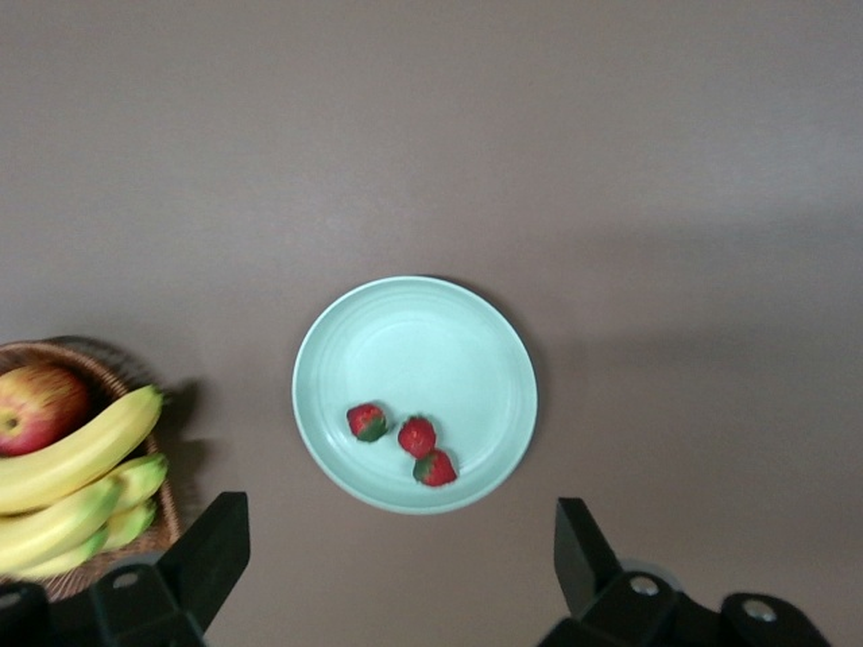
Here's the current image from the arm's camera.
(1) Q: how far are the fingertips from the pale green plate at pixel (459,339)? (in cm)
Solution: Approximately 27.0 cm
(2) what sideways move puts the gripper in line with the apple? (in cm)
Solution: Left by 30.7 cm
(3) What is the projected distance from the fingertips to the apple along the approach direction? (in cm)
Solution: Approximately 24.2 cm
